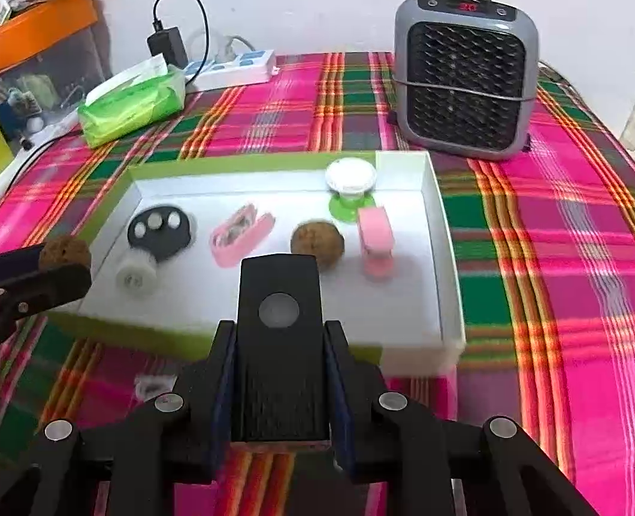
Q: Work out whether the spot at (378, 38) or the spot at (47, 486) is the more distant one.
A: I'd go with the spot at (378, 38).
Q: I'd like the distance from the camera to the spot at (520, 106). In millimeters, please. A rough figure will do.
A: Its depth is about 234 millimetres.
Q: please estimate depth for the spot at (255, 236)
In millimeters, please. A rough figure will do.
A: Estimated at 240 millimetres.
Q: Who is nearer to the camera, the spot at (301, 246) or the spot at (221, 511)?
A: The spot at (221, 511), by the look of it.
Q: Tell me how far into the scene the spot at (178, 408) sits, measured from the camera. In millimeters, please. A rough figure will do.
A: Close to 72 millimetres.
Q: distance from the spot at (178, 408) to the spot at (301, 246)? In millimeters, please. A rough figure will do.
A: Just about 148 millimetres.
